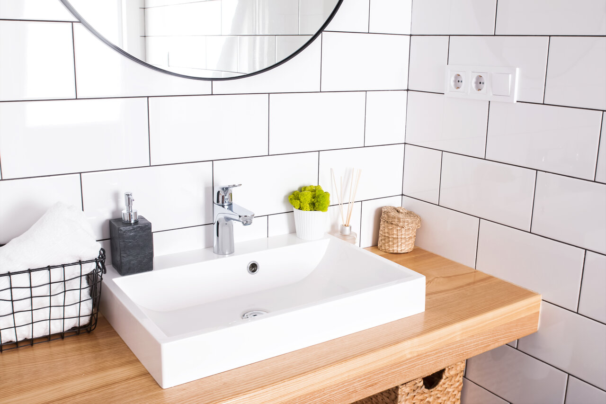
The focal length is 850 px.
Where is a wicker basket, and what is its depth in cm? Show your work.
Location: (425, 389)
Opposite edges: (354, 403), (462, 380)
Size in the image = √((462 − 354)² + (403 − 380)²) = 110 px
True size ≈ 24.9 cm
Depth = focal length × true size ÷ size in the image = 850 × 24.9 ÷ 110 = 192.4 cm
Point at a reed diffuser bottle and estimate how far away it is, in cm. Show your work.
Location: (346, 216)
Opposite edges: (345, 241), (352, 168)
Size in the image = √((352 − 345)² + (241 − 168)²) = 73 px
True size ≈ 17.9 cm
Depth = focal length × true size ÷ size in the image = 850 × 17.9 ÷ 73 = 208.4 cm
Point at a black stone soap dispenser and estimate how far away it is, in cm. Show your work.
Location: (131, 241)
Opposite edges: (127, 192), (134, 273)
Size in the image = √((134 − 127)² + (273 − 192)²) = 81 px
True size ≈ 16.8 cm
Depth = focal length × true size ÷ size in the image = 850 × 16.8 ÷ 81 = 176.3 cm
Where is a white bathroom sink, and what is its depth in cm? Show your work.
Location: (277, 295)
Opposite edges: (110, 321), (423, 278)
Size in the image = √((423 − 110)² + (321 − 278)²) = 316 px
True size ≈ 66.3 cm
Depth = focal length × true size ÷ size in the image = 850 × 66.3 ÷ 316 = 178.3 cm
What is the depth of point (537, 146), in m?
1.862
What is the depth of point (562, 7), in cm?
177.9
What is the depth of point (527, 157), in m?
1.887
